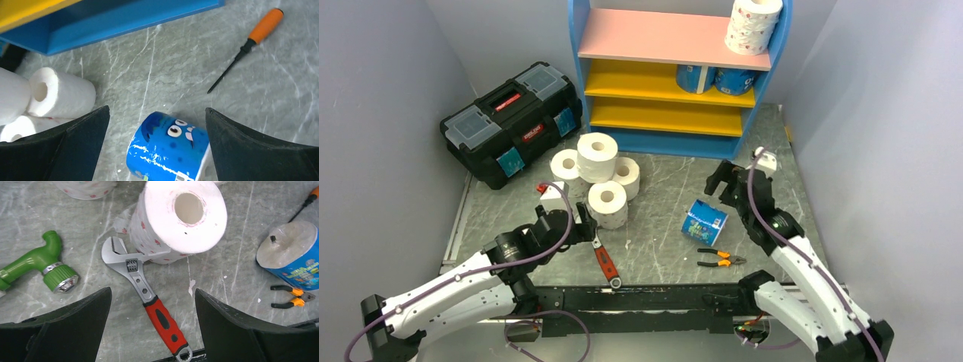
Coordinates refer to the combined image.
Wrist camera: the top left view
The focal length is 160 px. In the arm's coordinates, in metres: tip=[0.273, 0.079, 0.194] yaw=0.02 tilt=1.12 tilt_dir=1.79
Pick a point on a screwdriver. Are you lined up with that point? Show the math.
Screwdriver: pixel (248, 41)
Going straight down, the gripper lands at: (196, 118)
Error right in the image ≈ 0.104 m
Error up in the image ≈ 0.135 m
Image right, in the arm's axes = (cos(yaw), sin(yaw)) = (cos(0.02), sin(0.02)) = (1.000, 0.020)
Image up, in the arm's axes = (-sin(yaw), cos(yaw)) = (-0.020, 1.000)
Move = error right · image right + error up · image up = 0.104 · (1.000, 0.020) + 0.135 · (-0.020, 1.000) = (0.101, 0.137) m
New position = tip + move = (0.273, 0.079) + (0.101, 0.137) = (0.374, 0.216) m
Distance to move = √(0.101² + 0.137²) = 0.170 m
Lined up (within 0.02 m)? 0.170 ≥ 0.02, so no
